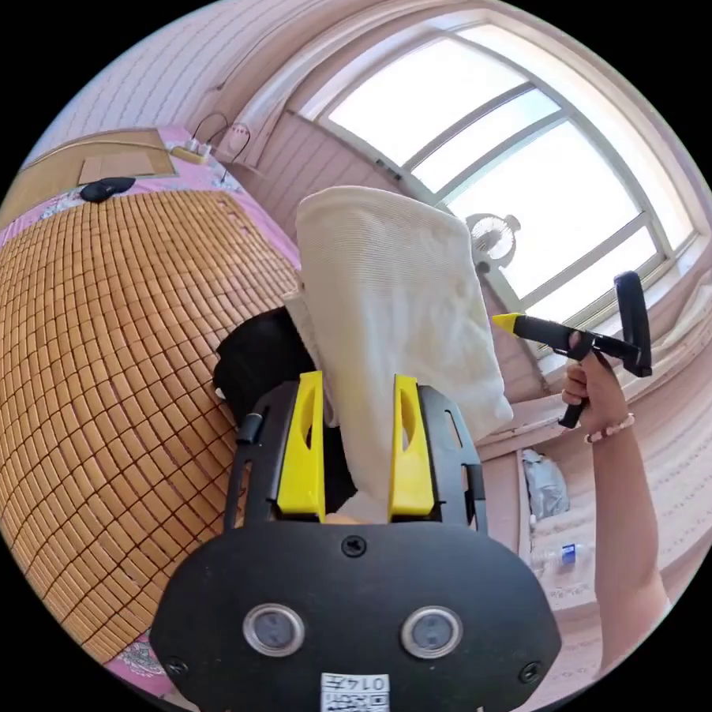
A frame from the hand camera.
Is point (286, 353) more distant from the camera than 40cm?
no
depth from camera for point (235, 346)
24.9cm
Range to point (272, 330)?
24.5cm
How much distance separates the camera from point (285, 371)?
23.6cm
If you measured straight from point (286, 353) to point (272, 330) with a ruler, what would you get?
3.4cm
